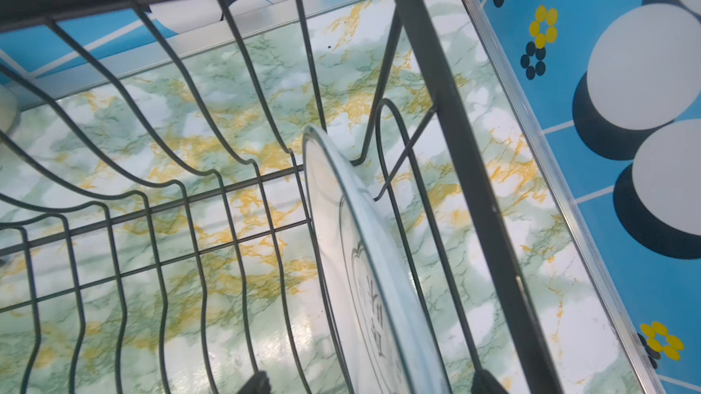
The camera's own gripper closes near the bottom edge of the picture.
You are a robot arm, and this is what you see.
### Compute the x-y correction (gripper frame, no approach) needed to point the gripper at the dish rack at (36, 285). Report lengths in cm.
left 23.4 centimetres, down 4.3 centimetres

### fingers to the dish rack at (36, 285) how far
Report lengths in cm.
approx. 25.9 centimetres

